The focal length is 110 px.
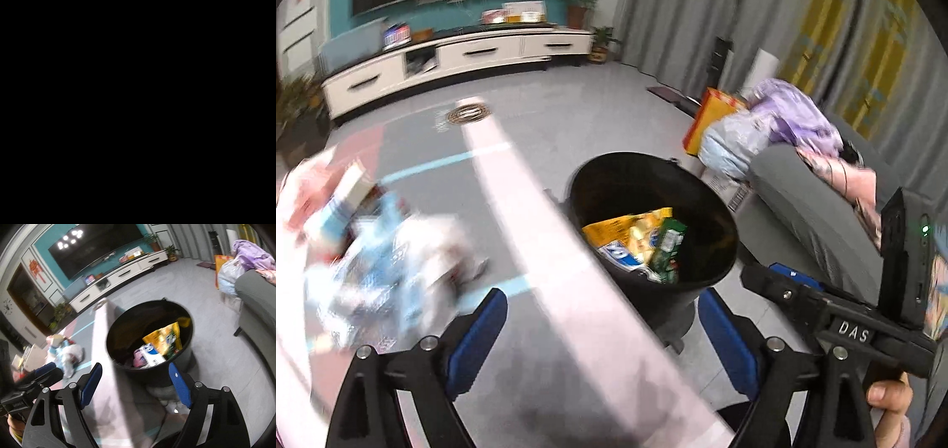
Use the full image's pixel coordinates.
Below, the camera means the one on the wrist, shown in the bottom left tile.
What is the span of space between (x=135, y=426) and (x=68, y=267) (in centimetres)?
234.1

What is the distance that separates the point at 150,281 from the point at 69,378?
160.9 cm

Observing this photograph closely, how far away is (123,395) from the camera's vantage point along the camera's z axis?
0.194m

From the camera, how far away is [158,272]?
1615 millimetres

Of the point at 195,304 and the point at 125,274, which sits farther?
the point at 125,274

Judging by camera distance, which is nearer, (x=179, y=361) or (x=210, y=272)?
(x=179, y=361)

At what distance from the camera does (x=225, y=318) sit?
1.913 feet

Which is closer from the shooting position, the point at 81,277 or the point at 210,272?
the point at 210,272

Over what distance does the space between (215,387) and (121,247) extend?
2340 millimetres

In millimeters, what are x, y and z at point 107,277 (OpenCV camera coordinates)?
(-520, -1017, 1605)

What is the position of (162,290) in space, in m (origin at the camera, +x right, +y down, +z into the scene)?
(0.314, -0.551, 1.175)

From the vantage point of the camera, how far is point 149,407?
0.275m

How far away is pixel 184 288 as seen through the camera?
1019 millimetres

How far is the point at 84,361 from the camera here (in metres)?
0.290

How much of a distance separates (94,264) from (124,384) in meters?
2.151

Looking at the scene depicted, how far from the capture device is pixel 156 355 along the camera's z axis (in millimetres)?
307

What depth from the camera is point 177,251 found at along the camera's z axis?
1.705 metres
